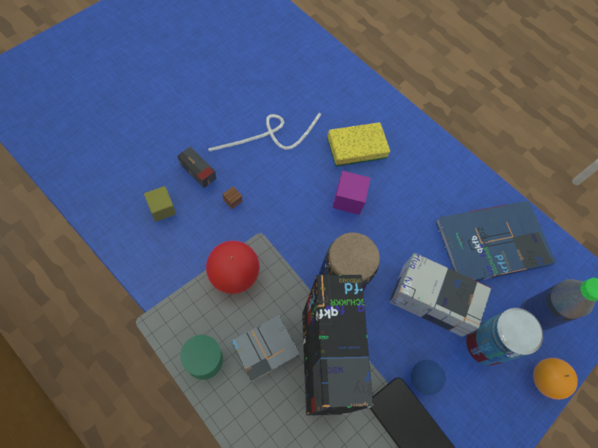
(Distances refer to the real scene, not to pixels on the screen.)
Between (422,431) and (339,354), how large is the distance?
0.262m

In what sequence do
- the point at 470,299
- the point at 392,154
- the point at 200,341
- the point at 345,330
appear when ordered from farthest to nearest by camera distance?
the point at 392,154, the point at 470,299, the point at 200,341, the point at 345,330

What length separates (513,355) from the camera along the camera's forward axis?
694mm

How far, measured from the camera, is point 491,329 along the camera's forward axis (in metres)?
0.713

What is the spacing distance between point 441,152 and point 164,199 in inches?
20.61

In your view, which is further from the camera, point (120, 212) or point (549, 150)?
point (549, 150)

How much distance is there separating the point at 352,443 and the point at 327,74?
0.689 meters

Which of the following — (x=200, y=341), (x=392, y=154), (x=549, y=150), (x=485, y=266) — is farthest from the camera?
(x=549, y=150)

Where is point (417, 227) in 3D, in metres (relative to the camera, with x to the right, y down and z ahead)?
(0.212, 0.006, 0.879)

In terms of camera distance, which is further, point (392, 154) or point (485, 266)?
point (392, 154)

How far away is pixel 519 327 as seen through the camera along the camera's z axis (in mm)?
693

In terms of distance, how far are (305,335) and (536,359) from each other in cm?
38.4

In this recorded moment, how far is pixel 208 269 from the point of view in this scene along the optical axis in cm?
75.5

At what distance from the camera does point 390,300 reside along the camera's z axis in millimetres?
808

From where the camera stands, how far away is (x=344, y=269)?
71.6 cm

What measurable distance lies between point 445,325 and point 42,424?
95.0cm

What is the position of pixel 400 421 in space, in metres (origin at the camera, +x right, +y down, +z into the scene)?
(0.152, 0.296, 0.735)

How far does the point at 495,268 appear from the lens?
0.842m

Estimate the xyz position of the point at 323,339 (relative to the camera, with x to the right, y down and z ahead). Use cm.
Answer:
(2.9, 13.6, 57.9)

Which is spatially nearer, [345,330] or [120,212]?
[345,330]

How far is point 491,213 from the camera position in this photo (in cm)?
88.5

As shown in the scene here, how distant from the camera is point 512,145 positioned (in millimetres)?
1797

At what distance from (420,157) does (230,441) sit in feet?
1.964
